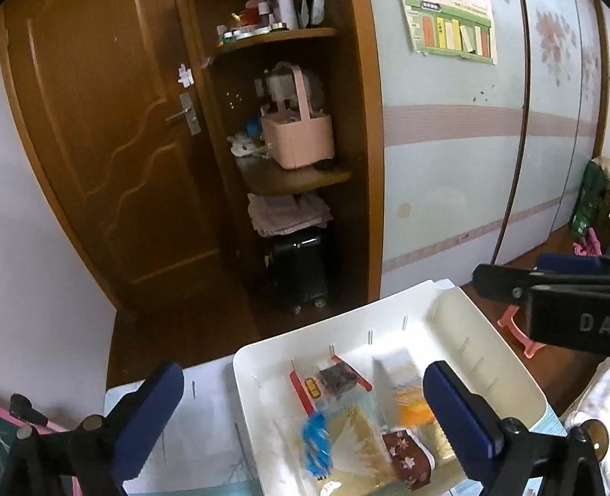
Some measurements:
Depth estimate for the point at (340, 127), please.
approx. 0.782 metres
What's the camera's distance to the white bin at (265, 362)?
approx. 0.352 metres
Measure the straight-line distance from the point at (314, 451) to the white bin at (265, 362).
approx. 0.138 metres
